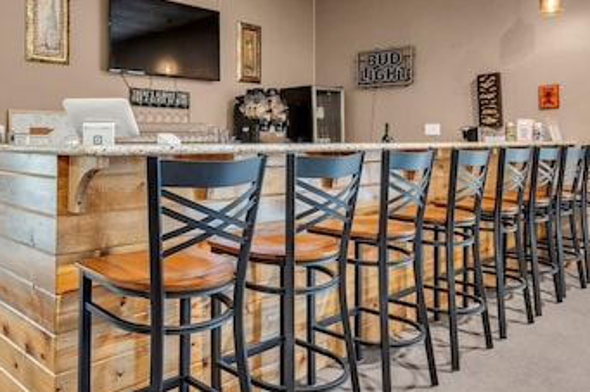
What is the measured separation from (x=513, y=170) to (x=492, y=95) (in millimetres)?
2289

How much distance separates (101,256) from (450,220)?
5.48 ft

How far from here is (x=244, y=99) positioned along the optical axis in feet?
19.9

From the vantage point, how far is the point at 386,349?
7.44 feet

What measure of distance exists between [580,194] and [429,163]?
253 cm

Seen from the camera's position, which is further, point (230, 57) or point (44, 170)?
point (230, 57)

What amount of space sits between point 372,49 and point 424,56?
0.67 meters

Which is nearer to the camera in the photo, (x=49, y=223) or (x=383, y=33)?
(x=49, y=223)

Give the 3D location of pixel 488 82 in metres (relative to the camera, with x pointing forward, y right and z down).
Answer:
(5.45, 1.87, -1.12)

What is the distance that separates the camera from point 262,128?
606cm

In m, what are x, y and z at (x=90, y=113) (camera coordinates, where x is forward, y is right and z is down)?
(2.65, -1.01, -0.41)

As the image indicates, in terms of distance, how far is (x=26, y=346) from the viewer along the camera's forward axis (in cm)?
193

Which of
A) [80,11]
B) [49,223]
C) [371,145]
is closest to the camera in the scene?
[49,223]

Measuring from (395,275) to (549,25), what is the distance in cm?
311

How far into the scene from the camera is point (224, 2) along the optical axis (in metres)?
5.87

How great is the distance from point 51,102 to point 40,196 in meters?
3.04

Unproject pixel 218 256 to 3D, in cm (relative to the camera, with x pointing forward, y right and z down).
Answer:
(191, -27, 21)

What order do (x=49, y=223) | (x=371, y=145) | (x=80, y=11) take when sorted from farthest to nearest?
1. (x=80, y=11)
2. (x=371, y=145)
3. (x=49, y=223)

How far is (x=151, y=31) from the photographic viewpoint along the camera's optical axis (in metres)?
5.14

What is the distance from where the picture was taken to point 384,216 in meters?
2.25

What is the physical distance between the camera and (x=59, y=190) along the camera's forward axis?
176 centimetres

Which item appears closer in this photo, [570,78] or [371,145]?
[371,145]

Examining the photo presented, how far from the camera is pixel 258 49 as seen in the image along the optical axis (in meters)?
6.27
